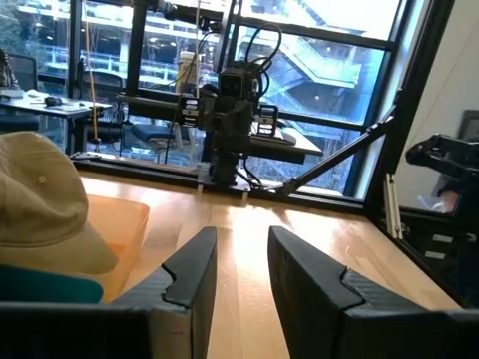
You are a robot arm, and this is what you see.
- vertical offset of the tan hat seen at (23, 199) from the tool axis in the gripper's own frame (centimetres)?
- Down: 6.1 cm.
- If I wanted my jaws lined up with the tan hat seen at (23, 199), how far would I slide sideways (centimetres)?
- Left: 18.0 cm.
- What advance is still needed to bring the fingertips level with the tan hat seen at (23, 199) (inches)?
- 7.0 in.
